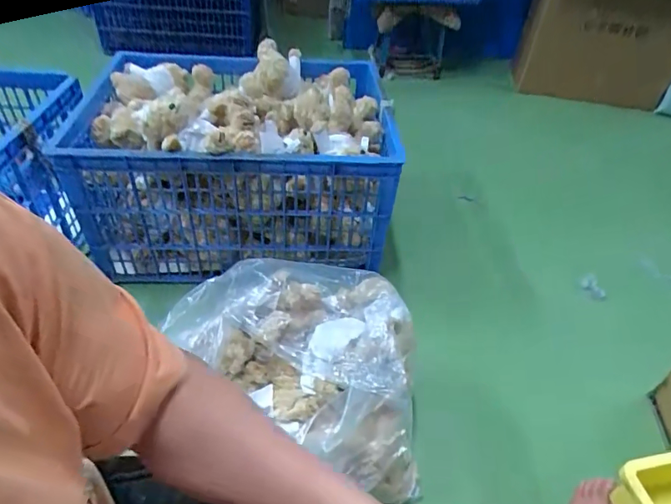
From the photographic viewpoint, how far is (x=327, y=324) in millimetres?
957

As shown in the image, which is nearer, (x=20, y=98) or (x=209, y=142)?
(x=209, y=142)

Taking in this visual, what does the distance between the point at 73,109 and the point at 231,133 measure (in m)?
0.557

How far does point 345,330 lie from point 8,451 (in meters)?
0.739

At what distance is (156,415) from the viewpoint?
0.383 metres

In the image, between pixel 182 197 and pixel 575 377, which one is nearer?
pixel 182 197

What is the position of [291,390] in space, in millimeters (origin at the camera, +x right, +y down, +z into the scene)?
(-90, 285, 955)

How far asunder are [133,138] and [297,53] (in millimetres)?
529

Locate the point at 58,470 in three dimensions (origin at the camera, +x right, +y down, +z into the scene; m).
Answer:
(-0.158, 0.125, 0.264)

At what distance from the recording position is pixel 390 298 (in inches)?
36.68

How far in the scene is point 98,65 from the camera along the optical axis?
4.366ft

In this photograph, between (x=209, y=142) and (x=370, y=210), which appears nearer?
(x=209, y=142)

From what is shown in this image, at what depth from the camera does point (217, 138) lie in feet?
3.372

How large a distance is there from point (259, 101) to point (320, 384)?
0.807 m

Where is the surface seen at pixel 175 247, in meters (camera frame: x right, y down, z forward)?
(-0.439, -0.013, 1.272)

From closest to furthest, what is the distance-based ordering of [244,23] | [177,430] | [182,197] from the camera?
[177,430], [182,197], [244,23]

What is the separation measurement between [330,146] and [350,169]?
14.7cm

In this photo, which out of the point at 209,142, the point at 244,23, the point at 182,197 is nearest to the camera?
the point at 209,142

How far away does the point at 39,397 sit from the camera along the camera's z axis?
25.6cm

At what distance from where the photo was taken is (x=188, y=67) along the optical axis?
4.510ft

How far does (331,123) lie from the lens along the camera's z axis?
123.8cm

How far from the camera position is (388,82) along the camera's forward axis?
2.670 m

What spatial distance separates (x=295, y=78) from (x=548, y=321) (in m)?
1.317
